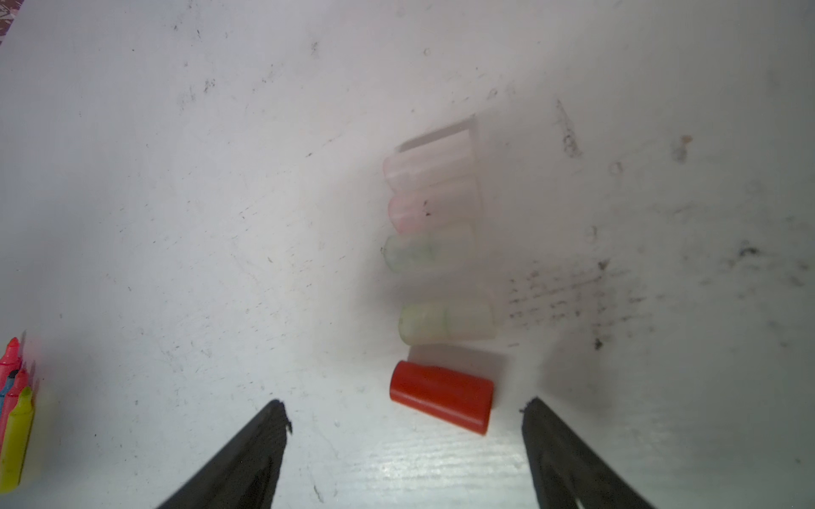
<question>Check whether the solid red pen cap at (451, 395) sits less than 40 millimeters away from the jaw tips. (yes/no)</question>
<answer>Yes.</answer>
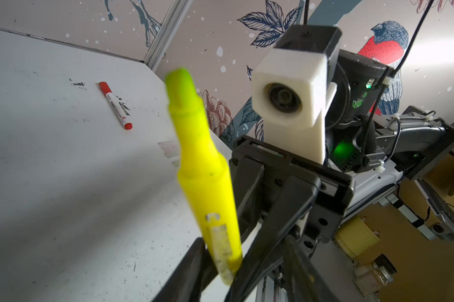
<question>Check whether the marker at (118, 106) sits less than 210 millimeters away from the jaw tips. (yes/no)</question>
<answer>No.</answer>
